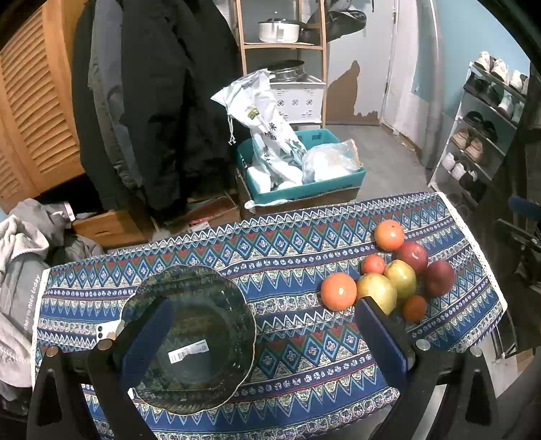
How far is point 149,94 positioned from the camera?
38.2cm

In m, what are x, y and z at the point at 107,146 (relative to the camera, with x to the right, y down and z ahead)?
(-0.424, -0.202, 0.437)

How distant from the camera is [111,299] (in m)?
0.34

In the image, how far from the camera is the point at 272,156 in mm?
599

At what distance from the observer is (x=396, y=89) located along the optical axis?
136.4 cm

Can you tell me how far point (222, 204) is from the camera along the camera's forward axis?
0.80 meters

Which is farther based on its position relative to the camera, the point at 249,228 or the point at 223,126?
the point at 223,126

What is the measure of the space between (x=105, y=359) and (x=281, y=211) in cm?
55.5

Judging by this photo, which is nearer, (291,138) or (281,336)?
(281,336)

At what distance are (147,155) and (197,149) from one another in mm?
171

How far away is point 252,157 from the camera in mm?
653

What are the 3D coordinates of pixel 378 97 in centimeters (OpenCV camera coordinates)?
(91.7, -105.7, 149.6)

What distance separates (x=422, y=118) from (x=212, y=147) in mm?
1613

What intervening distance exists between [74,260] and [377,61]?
2234mm

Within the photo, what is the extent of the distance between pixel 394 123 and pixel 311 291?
72.27 inches

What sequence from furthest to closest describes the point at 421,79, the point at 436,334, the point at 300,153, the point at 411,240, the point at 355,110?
1. the point at 355,110
2. the point at 421,79
3. the point at 300,153
4. the point at 411,240
5. the point at 436,334

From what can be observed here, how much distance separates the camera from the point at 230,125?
500 millimetres

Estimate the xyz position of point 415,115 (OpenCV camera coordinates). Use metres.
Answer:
(1.149, -0.846, 1.326)

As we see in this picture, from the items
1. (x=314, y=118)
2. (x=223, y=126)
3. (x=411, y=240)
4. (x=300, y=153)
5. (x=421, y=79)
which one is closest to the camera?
(x=411, y=240)

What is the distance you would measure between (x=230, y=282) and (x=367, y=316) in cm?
26.1

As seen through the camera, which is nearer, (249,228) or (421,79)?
(249,228)

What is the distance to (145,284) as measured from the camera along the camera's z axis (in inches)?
12.88

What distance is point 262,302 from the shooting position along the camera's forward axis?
330mm
